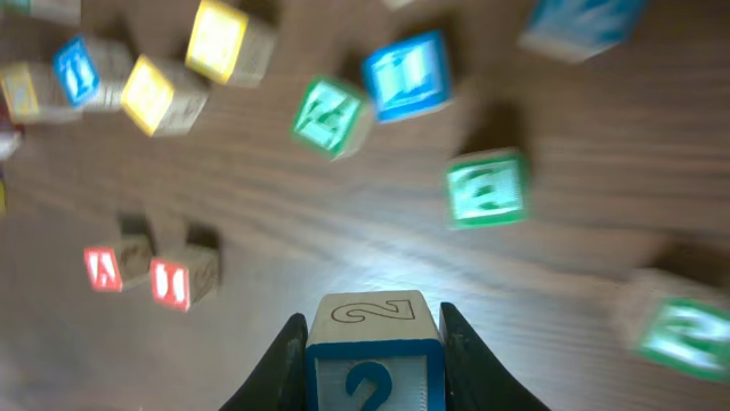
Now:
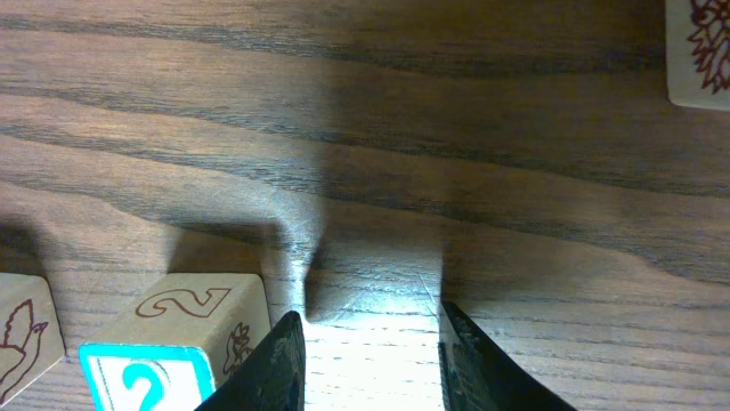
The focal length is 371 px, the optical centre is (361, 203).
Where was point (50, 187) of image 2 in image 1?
[228, 216]
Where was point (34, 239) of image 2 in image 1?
[218, 236]
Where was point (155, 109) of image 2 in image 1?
[273, 192]
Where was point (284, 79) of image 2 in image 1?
[321, 187]
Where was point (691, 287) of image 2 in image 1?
[479, 288]
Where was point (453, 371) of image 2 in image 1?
on the gripper
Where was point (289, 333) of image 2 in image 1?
on the gripper
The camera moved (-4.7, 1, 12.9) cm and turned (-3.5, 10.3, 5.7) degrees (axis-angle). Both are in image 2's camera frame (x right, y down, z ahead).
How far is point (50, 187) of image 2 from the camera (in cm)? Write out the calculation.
Match in image 1: (228, 216)
Lens distortion: small
Without the rotation = (228, 216) rotated by (3.5, -10.3, -5.7) degrees = (148, 211)
Shift in x = 148 - 50 = 98 px
Pixels from centre = 148 - 361 = -213 px
Depth = (focal length * move right - pixels from centre * move ahead) / shift = (371 * (-4.7) - (-213) * 12.9) / 98 = (-1743.7 - (-2747.7)) / 98 = 1004 / 98 = 10.2 cm
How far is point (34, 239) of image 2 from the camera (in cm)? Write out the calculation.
Match in image 1: (218, 236)
Lens distortion: small
Without the rotation = (218, 236) rotated by (3.5, -10.3, -5.7) degrees = (139, 234)
Shift in x = 139 - 34 = 105 px
Pixels from centre = 139 - 361 = -222 px
Depth = (focal length * move right - pixels from centre * move ahead) / shift = (371 * (-4.7) - (-222) * 12.9) / 105 = (-1743.7 - (-2863.8)) / 105 = 1120.1 / 105 = 10.7 cm
